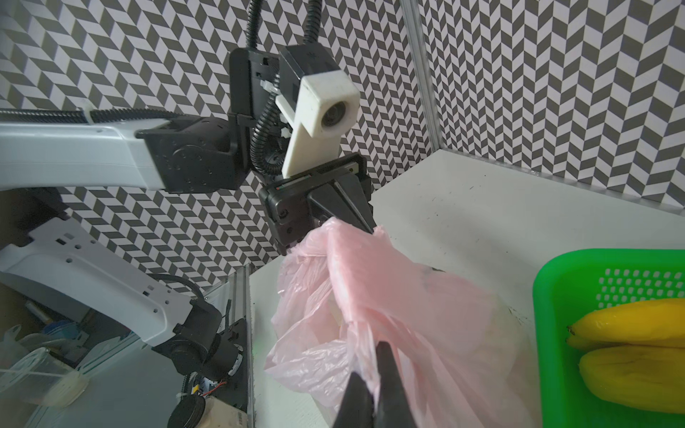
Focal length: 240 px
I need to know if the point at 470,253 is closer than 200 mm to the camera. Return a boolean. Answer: False
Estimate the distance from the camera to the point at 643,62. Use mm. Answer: 335 mm
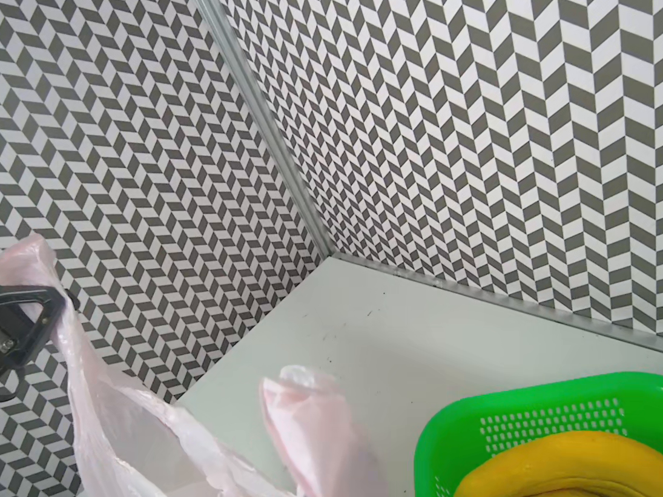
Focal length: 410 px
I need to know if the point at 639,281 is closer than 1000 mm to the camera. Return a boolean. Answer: True
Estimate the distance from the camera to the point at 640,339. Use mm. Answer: 515 mm
